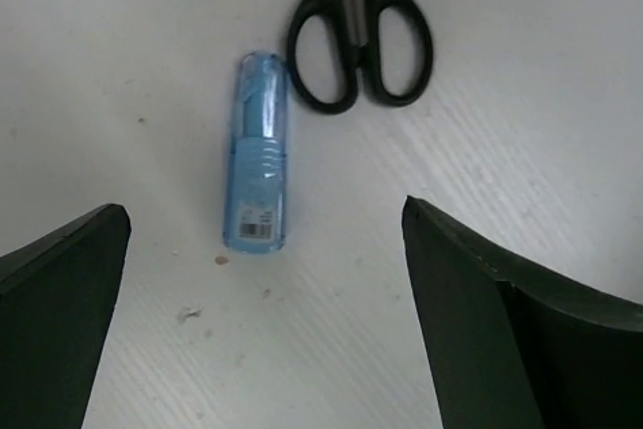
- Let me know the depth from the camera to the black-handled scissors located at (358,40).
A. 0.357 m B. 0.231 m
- B.
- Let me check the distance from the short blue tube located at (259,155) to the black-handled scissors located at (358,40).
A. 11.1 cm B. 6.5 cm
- B.
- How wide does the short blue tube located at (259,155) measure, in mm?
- 24 mm.
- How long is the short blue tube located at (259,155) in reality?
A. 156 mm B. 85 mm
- B.
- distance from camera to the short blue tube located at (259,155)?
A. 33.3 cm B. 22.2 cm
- B.
